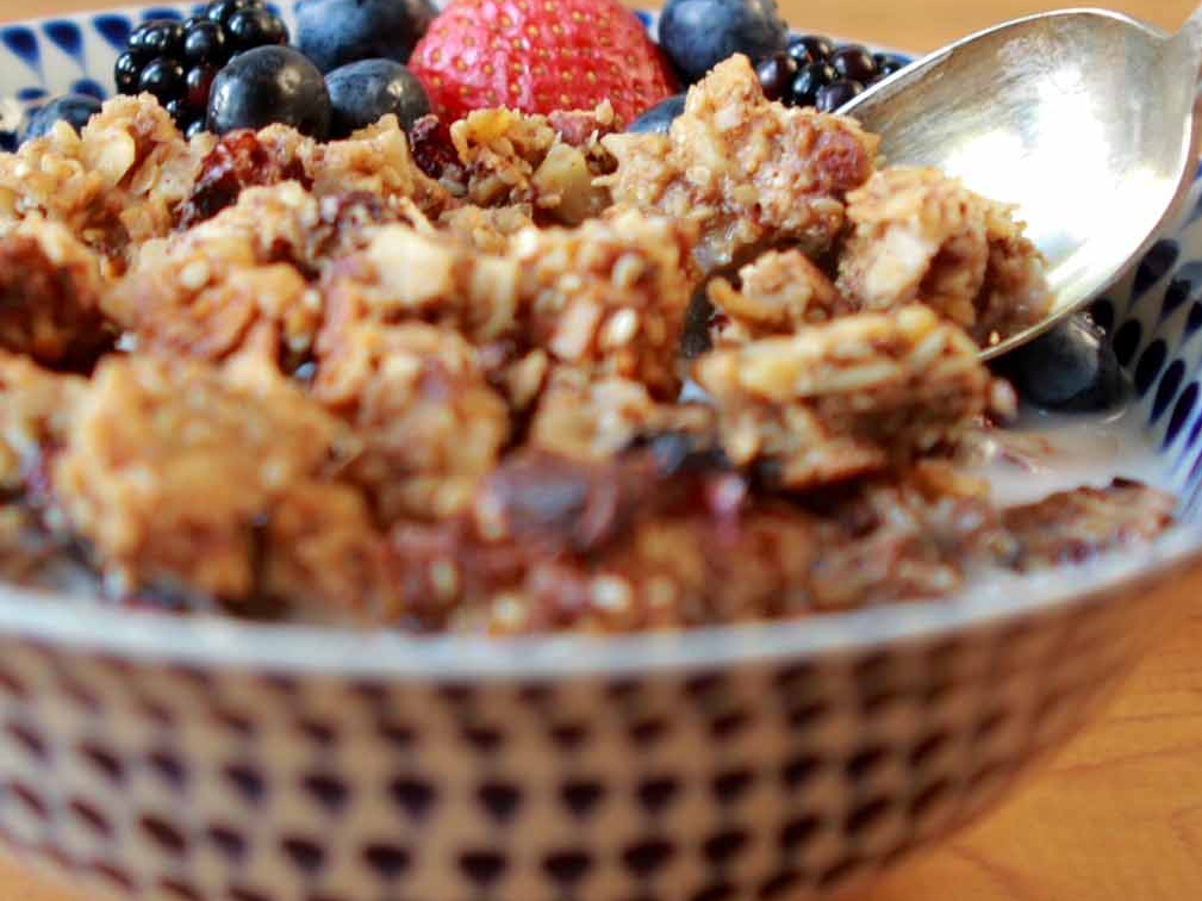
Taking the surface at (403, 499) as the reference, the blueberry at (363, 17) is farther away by eleven centimetres.
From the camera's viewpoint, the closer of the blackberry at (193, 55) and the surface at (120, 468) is the surface at (120, 468).
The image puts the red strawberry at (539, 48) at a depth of thirty-seven centimetres.
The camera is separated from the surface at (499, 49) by thirty-seven centimetres.
